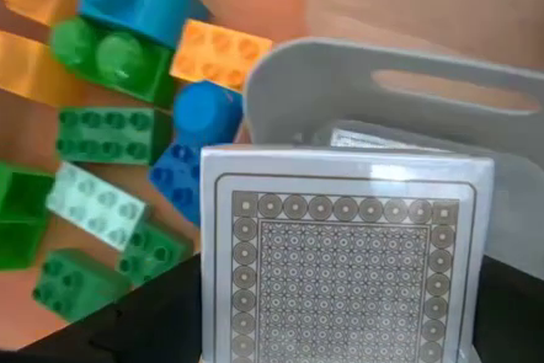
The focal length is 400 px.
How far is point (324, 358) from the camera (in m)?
0.09
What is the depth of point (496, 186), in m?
0.18
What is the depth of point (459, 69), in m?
0.12
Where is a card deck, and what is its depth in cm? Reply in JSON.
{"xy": [337, 282], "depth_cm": 9.2}
